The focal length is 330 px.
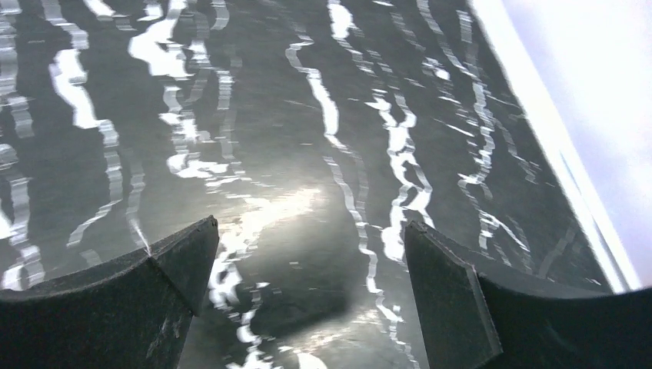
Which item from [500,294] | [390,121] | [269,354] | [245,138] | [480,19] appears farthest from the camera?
[480,19]

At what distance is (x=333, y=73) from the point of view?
0.753ft

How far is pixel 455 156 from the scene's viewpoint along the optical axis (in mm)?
234

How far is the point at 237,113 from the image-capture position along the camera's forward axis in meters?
0.21

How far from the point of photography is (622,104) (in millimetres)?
240

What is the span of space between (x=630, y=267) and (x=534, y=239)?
9.4 cm

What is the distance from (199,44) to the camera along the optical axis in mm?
216

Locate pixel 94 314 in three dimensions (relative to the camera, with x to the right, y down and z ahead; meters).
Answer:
(-0.048, 0.026, 0.069)

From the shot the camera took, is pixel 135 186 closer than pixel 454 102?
Yes

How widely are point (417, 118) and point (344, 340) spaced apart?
15.4cm

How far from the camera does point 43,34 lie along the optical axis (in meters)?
0.20

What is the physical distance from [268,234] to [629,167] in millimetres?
271

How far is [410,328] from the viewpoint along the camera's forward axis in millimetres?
205

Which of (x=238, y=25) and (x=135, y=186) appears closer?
(x=135, y=186)

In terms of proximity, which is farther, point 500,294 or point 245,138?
point 245,138

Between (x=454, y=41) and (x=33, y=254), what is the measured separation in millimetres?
304

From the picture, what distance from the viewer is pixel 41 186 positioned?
184mm

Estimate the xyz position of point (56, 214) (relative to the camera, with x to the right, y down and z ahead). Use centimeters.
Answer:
(-15.0, 1.5, 18.2)

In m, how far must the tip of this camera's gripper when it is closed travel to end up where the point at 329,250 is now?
0.06

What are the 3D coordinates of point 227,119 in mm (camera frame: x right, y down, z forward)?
(-62, -43, 210)

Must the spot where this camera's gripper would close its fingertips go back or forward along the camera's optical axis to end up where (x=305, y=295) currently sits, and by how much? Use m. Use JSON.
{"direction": "forward", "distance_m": 0.049}

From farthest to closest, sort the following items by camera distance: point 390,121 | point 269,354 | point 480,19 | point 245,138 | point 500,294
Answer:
1. point 480,19
2. point 390,121
3. point 245,138
4. point 269,354
5. point 500,294

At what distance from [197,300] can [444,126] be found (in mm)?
194

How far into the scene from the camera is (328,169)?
21.5 cm

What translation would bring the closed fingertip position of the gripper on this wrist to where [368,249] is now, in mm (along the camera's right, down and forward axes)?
(34, 21, 61)

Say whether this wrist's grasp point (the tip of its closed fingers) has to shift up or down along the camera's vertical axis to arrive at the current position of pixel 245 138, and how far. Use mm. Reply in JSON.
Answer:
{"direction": "up", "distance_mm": 48}

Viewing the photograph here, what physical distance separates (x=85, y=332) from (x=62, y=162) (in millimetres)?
165
